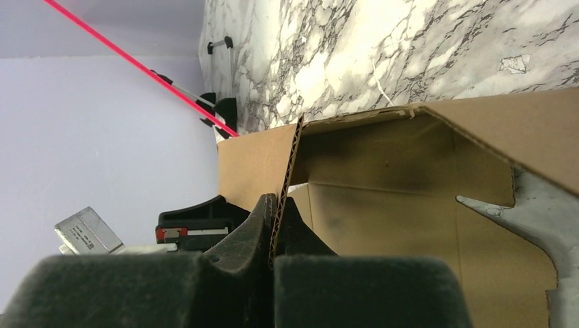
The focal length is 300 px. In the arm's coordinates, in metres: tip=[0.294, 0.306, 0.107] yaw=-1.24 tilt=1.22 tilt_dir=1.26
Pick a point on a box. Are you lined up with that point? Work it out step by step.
Box: pixel (386, 162)
Spot straight below the gripper: (407, 179)
Gap right in the image ≈ -0.014 m
Gap up in the image ≈ 0.008 m
Image right, in the arm's axes = (cos(yaw), sin(yaw)) = (cos(-1.24), sin(-1.24)) = (0.325, -0.946)
Image up, in the arm's axes = (-sin(yaw), cos(yaw)) = (0.946, 0.325)
Move = gap right × image right + gap up × image up = -0.014 × (0.325, -0.946) + 0.008 × (0.946, 0.325) = (0.003, 0.016) m
Target = tip + move = (0.294, 0.306) + (0.003, 0.016) = (0.297, 0.322) m
Distance to move = √(0.003² + 0.016²) = 0.016 m
Lined up (within 0.02 m)? 0.016 < 0.02, so yes
